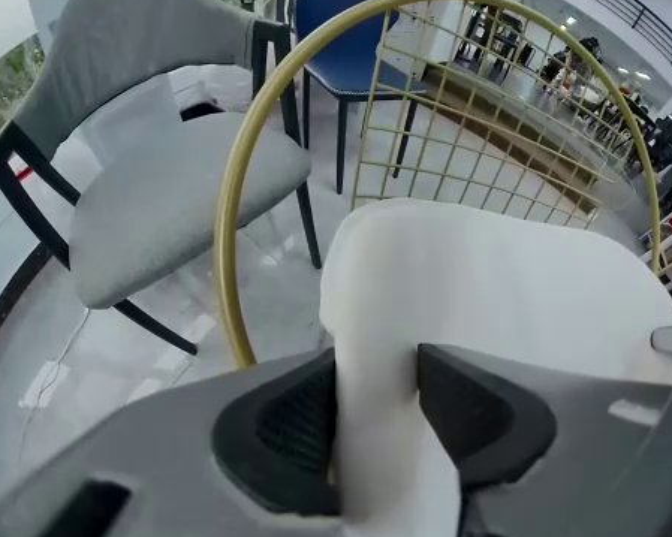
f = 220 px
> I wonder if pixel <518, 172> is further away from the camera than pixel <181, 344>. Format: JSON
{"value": true}
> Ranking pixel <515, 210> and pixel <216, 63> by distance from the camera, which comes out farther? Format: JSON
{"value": "pixel <515, 210>"}
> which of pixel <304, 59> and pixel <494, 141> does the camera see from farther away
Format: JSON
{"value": "pixel <494, 141>"}
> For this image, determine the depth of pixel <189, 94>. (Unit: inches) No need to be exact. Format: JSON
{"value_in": 31}
